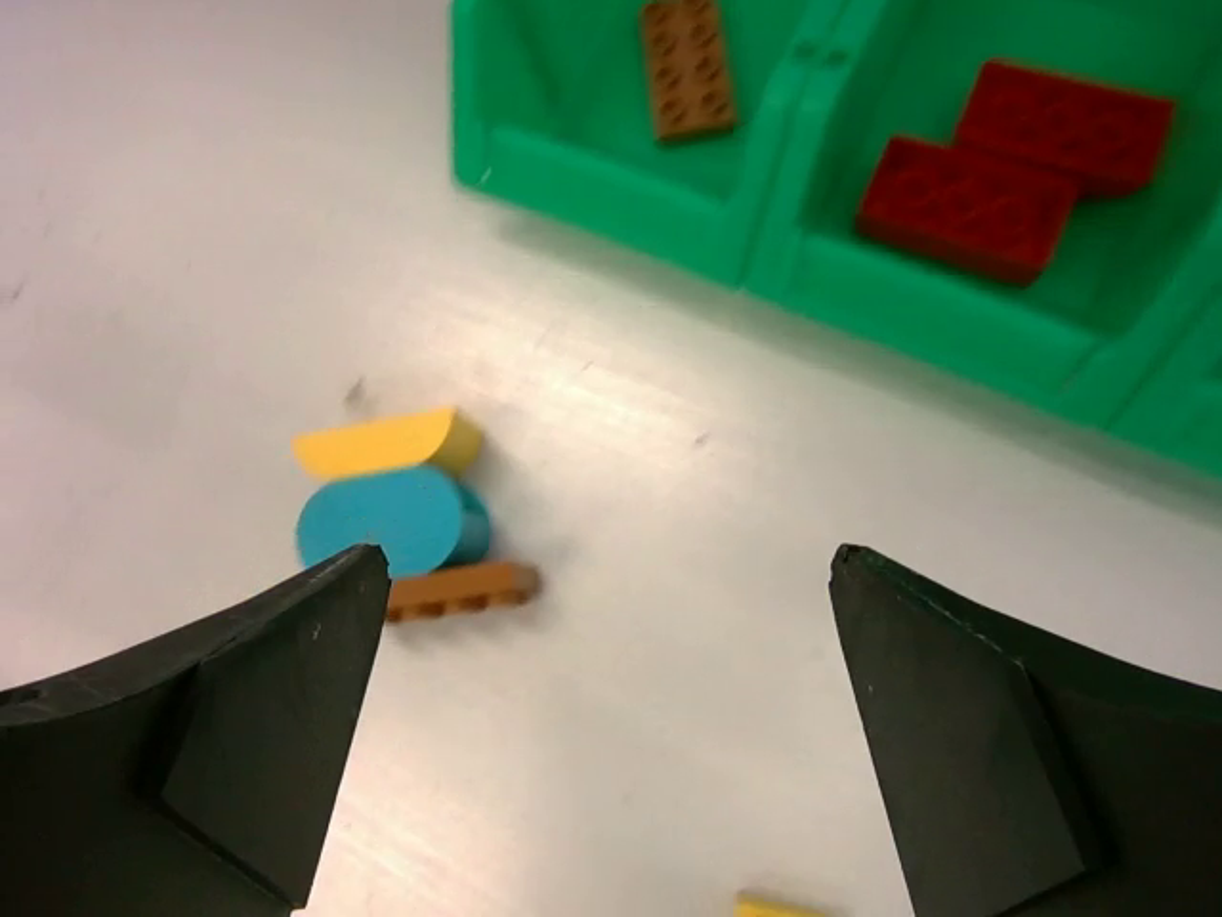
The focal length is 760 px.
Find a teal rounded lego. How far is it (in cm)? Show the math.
Pixel: (430, 524)
Edge pixels: (296, 541), (486, 509)
Size in the image = sqrt((486 - 296)**2 + (541 - 509)**2) = 193 px
Real size ~ 6.8 cm
Depth = focal length * real size / size in the image = 760 * 6.8 / 193 = 26.8 cm
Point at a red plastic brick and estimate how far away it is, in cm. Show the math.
Pixel: (1093, 132)
Edge pixels: (965, 109), (1162, 154)
Size in the image = sqrt((1162 - 965)**2 + (154 - 109)**2) = 202 px
Real size ~ 6.4 cm
Depth = focal length * real size / size in the image = 760 * 6.4 / 202 = 24.1 cm
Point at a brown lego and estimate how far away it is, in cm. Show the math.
Pixel: (680, 29)
Edge pixels: (647, 73), (726, 62)
Size in the image = sqrt((726 - 647)**2 + (73 - 62)**2) = 80 px
Real size ~ 3.1 cm
Depth = focal length * real size / size in the image = 760 * 3.1 / 80 = 29.4 cm
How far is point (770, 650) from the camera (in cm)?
25.9
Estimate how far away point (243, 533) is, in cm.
30.4
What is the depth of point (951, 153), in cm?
25.6
